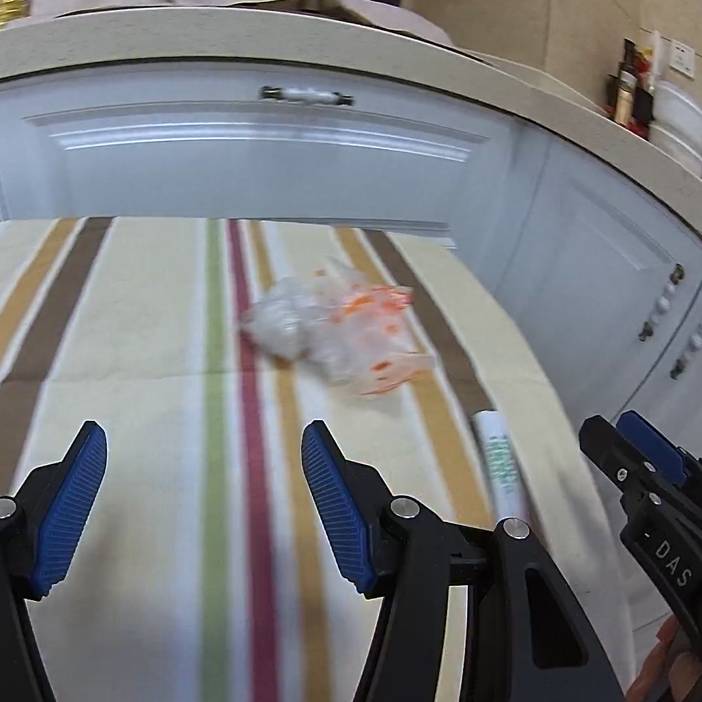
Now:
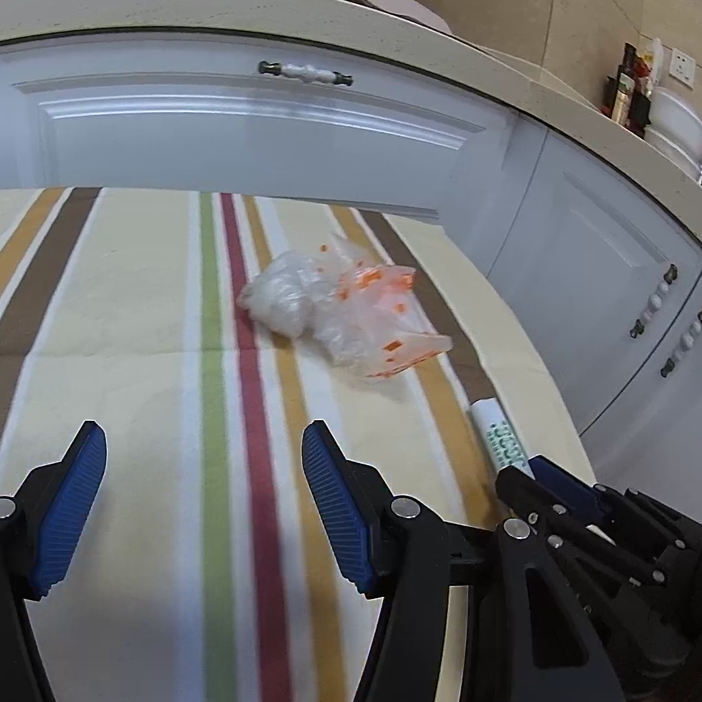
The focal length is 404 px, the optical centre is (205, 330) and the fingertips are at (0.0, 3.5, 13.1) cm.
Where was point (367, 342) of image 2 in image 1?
[360, 363]
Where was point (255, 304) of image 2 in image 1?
[255, 328]
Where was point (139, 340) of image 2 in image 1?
[147, 366]
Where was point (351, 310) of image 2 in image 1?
[345, 333]
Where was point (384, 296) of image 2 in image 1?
[376, 318]
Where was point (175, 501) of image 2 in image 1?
[176, 516]
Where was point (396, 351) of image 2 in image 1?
[386, 371]
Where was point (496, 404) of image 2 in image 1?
[495, 417]
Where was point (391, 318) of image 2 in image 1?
[382, 339]
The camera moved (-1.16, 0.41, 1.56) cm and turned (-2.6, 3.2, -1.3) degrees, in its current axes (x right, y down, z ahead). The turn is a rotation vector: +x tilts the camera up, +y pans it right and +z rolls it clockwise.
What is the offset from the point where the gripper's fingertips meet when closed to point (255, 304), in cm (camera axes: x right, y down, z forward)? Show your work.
Match in image 1: (255, 328)
Lens distortion: small
Corrected for the turn = (255, 328) rotated by (2.6, -3.2, 1.3) degrees = (233, 311)
Parallax in x = 233 - 255 = -22 px
Pixels from centre = 233 - 205 = 28 px
Depth = (focal length * move right - pixels from centre * move ahead) / parallax = (404 * (-1.16) - 28 * 1.56) / (-22) = (-468.64 - 43.68) / (-22) = -512.32 / (-22) = 23.3 cm
Right of the camera = (x - centre x) * depth / focal length = (255 - 205) * 23.3 / 404 = 2.9 cm
Down from the camera = (y - centre y) * depth / focal length = (304 - 330) * 23.3 / 404 = -1.5 cm
Offset = (right, down, depth) - fingertips = (2.9, -1.5, 23.3) - (0.0, 3.5, 13.1) = (2.9, -5.0, 10.2) cm
If I closed now, would that point be between the fingertips? no
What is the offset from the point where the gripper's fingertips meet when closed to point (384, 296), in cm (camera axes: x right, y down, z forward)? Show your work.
Match in image 1: (376, 318)
Lens distortion: too large to triangulate
Depth: about 19.4 cm
Right of the camera: about 9.2 cm
Down from the camera: about -1.7 cm
Offset = (right, down, depth) - fingertips = (9.2, -1.7, 19.4) - (0.0, 3.5, 13.1) = (9.2, -5.2, 6.3) cm
If I closed now, would that point be between the fingertips? no
